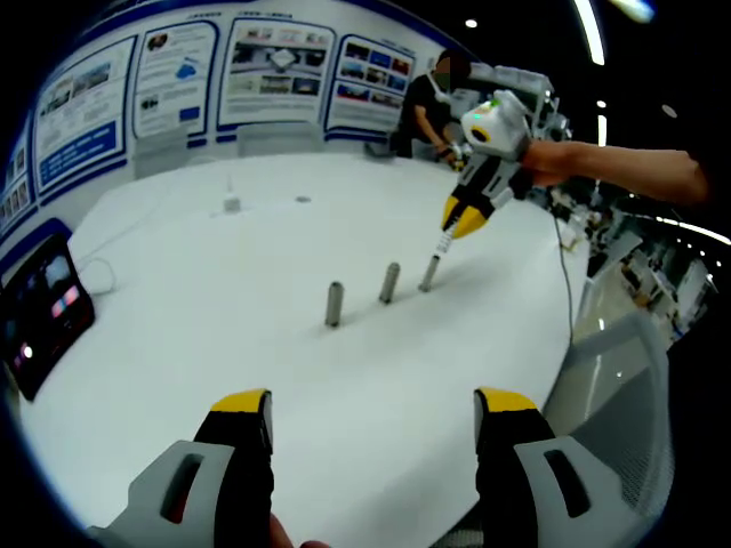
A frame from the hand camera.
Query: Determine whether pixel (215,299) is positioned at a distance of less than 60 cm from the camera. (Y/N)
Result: Y
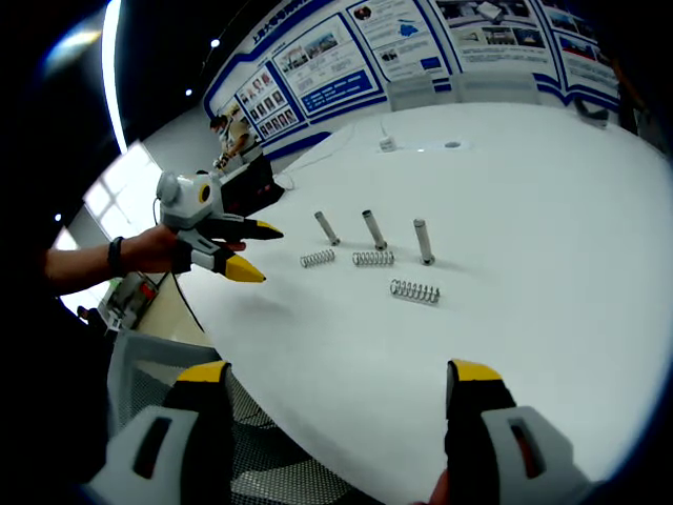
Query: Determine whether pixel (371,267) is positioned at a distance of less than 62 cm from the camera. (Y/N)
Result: Y
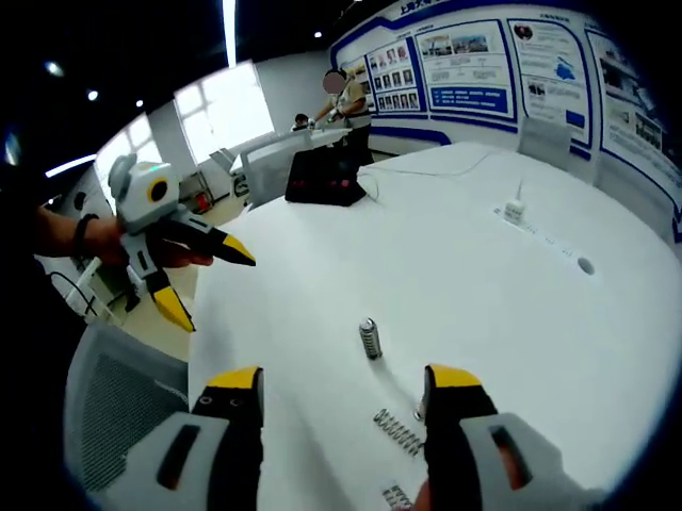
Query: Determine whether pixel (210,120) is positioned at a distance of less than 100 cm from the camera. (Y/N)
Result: N
